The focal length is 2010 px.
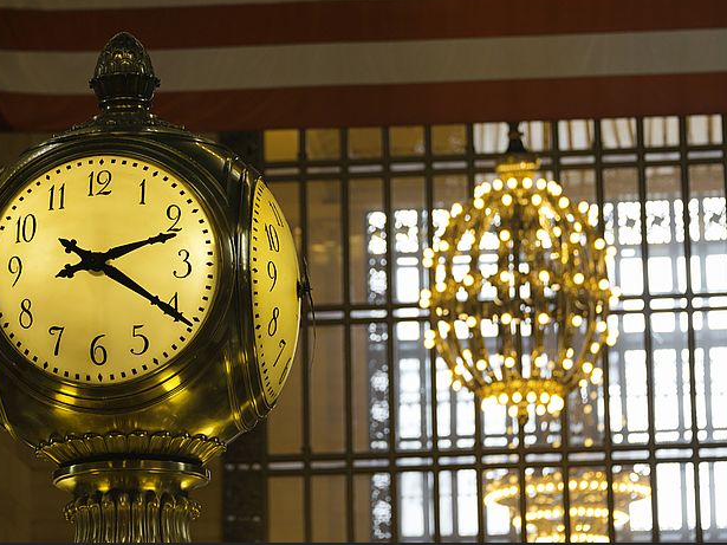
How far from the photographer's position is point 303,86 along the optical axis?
7588 millimetres

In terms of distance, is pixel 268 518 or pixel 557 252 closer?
pixel 557 252

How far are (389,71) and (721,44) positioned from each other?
1.27 m

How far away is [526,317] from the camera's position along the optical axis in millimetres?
10951

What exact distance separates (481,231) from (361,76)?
305 cm

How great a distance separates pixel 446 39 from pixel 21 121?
1.67 meters

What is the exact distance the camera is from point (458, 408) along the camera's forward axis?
13.4 meters

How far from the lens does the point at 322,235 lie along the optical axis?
45.0 feet

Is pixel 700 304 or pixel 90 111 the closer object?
pixel 90 111

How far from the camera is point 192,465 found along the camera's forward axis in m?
1.71

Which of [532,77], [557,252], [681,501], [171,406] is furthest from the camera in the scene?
[681,501]

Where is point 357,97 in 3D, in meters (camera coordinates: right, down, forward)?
(-0.02, -0.67, 7.67)

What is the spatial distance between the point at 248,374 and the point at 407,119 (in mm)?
6036

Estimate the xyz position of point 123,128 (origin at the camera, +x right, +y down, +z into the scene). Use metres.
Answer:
(-0.21, -0.13, 1.76)

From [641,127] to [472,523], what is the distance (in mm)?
2873

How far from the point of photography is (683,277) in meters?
13.5

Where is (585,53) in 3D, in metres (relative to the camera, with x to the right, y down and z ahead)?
(0.84, -0.83, 7.61)

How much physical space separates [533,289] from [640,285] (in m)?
2.81

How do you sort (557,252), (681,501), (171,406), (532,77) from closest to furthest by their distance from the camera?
(171,406)
(532,77)
(557,252)
(681,501)

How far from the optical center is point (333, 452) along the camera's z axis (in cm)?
1336

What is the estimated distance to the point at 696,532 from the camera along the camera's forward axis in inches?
503

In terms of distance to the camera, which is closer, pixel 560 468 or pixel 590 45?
pixel 590 45

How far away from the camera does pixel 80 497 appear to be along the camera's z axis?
1.70m
